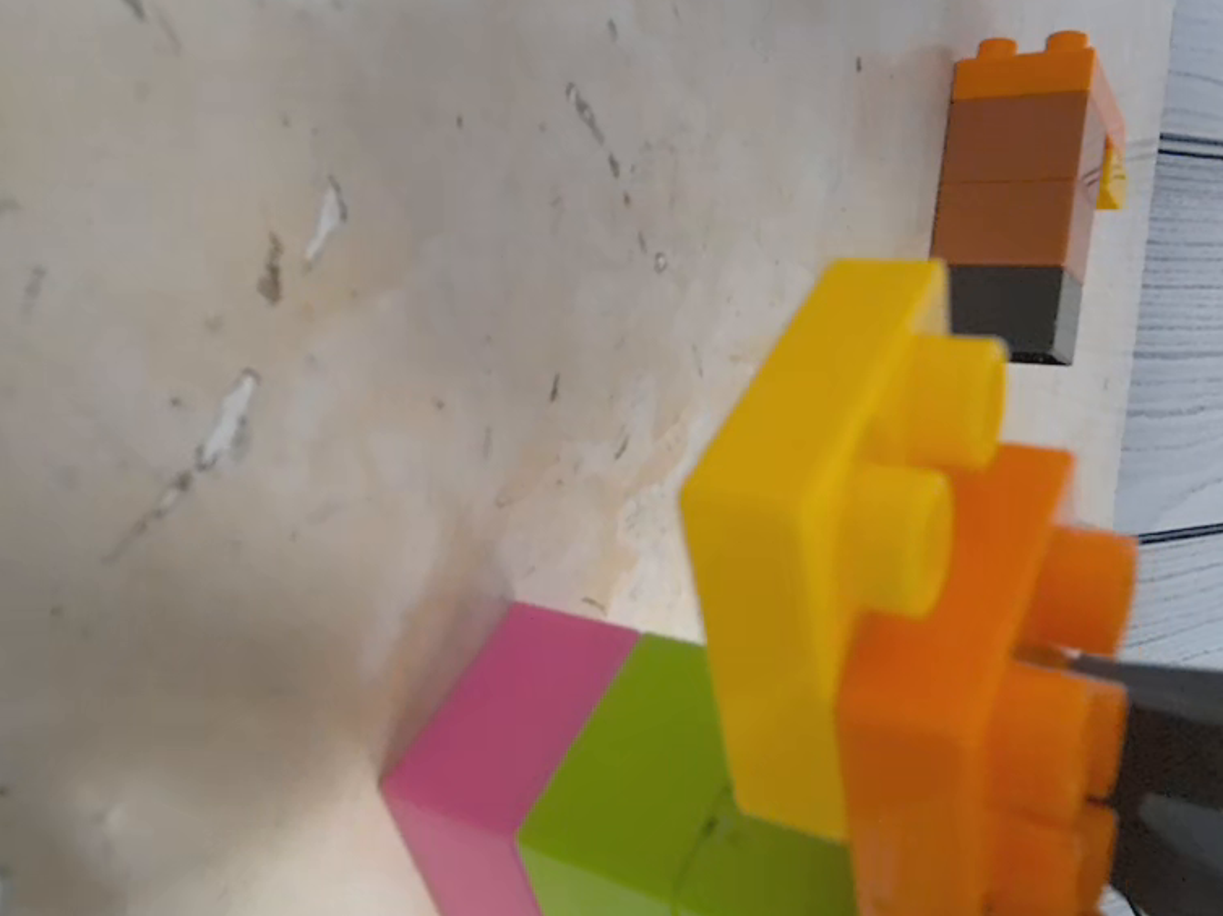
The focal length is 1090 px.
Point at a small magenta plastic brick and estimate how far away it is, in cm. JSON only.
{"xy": [480, 767], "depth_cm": 12.5}
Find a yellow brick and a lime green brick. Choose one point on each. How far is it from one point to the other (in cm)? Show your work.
Yellow brick: at (815, 496), depth ≈ 7.8 cm
Lime green brick: at (610, 835), depth ≈ 11.4 cm
Difference across the image ≈ 3.5 cm
Depth difference = 11.4 - 7.8 = 3.6 cm
Total distance = sqrt(difference across the image^2 + depth difference^2) = sqrt(3.5^2 + 3.6^2) = 5.0 cm
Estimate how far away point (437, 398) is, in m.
0.126
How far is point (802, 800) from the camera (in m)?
0.088
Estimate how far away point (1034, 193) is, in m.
0.259
